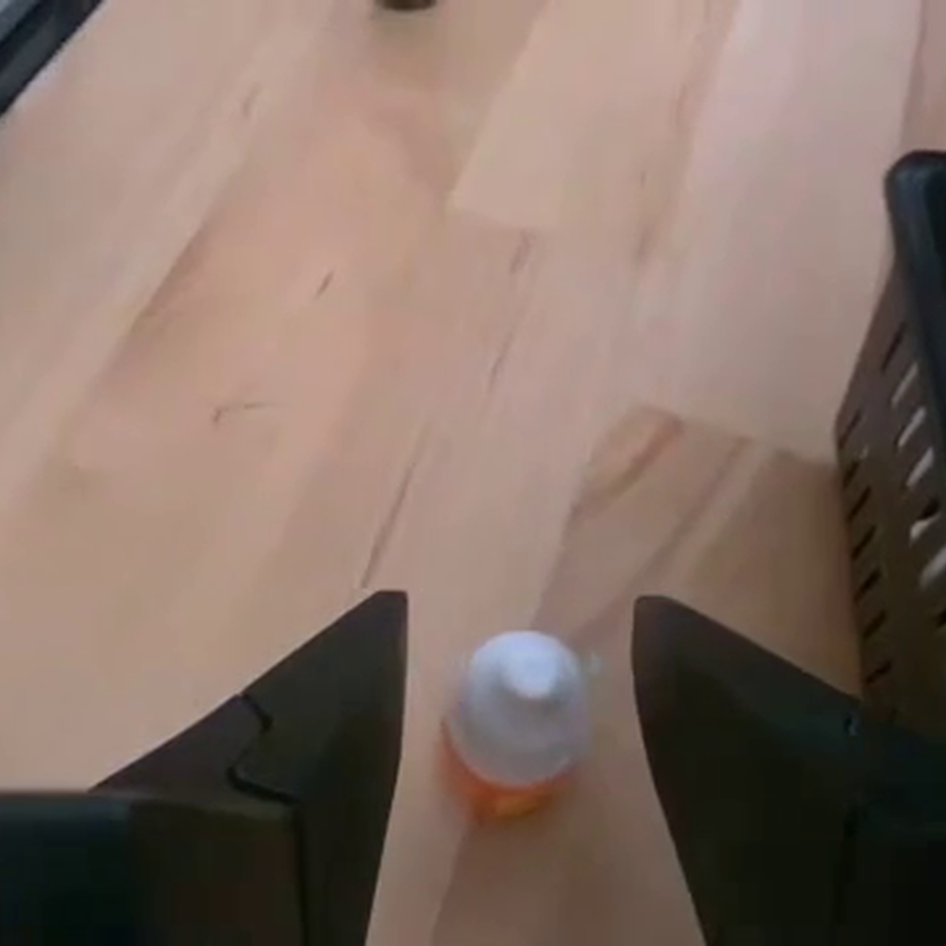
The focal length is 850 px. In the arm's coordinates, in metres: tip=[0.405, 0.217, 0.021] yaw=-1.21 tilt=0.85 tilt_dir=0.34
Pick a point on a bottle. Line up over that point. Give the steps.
Bottle: at (513, 726)
Where the gripper would land: (520, 687)
Gap right in the picture ≈ -0.005 m
Gap up in the picture ≈ -0.015 m
Picture right, in the arm's axes = (cos(yaw), sin(yaw)) = (cos(-1.21), sin(-1.21)) = (0.353, -0.936)
Picture up, in the arm's axes = (-sin(yaw), cos(yaw)) = (0.936, 0.353)
Move = gap right * picture right + gap up * picture up = -0.005 * (0.353, -0.936) + (-0.015) * (0.936, 0.353) = (-0.016, -0.001) m
New position = tip + move = (0.405, 0.217) + (-0.016, -0.001) = (0.389, 0.216) m
Distance to move = sqrt((-0.016)^2 + (-0.001)^2) = 0.016 m
Lined up to begin with (within 0.02 m)? 0.016 < 0.02, so yes
